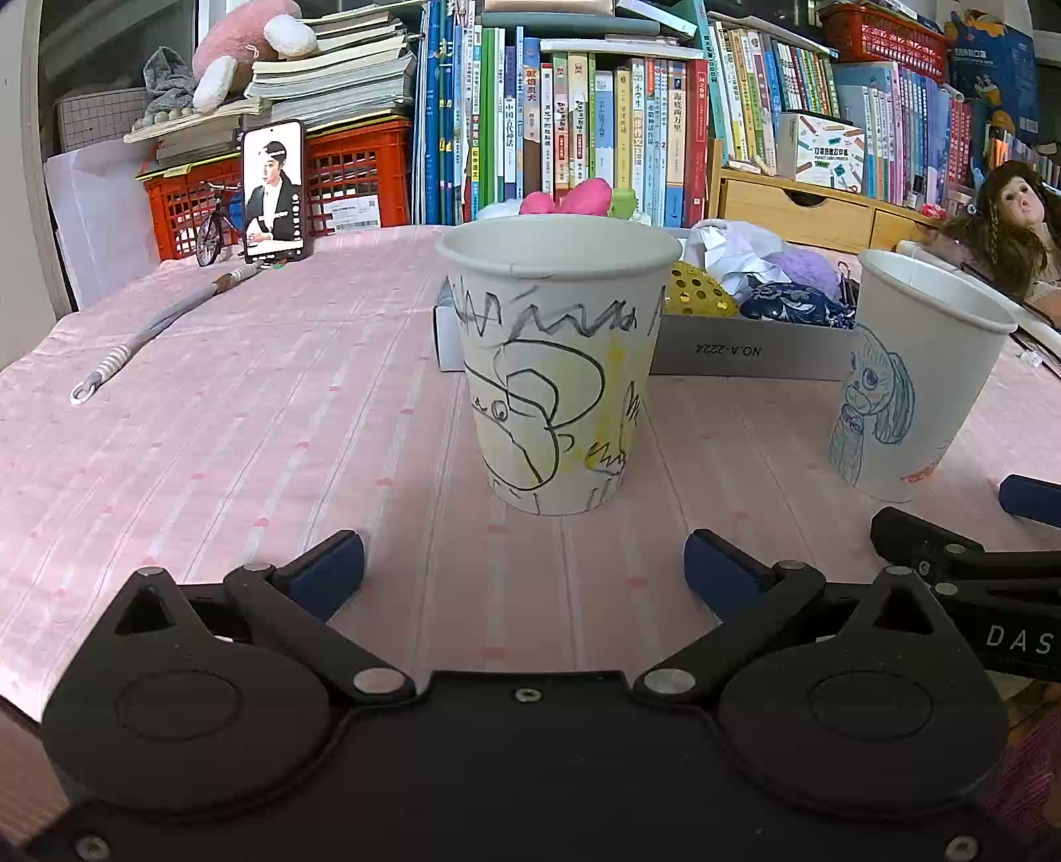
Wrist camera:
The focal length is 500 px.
### Cutting the photo along a vertical line between the phone and the paper cup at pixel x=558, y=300, which half, left or right, would the phone end up in?
[A] right [B] left
[B]

### Taking error as where the robot ended minus where it should be, in image x increasing rightward: if it should be at the purple plush but ended at the pink-and-green soft toy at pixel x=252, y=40, is the error positive or negative?
[A] negative [B] positive
[A]

### Viewing this image upside down (turned, not mirrored), which side of the paper cup is the purple plush on, left or right?
[A] left [B] right
[A]

### Which image half, left or right, should the arm drop a lid in so it is on the other side from the pink-and-green soft toy?
[A] right [B] left
[A]

### If the arm reached for the image centre instead of the phone, which way would it need to shift to reach the phone, right or left?
[A] left [B] right
[A]

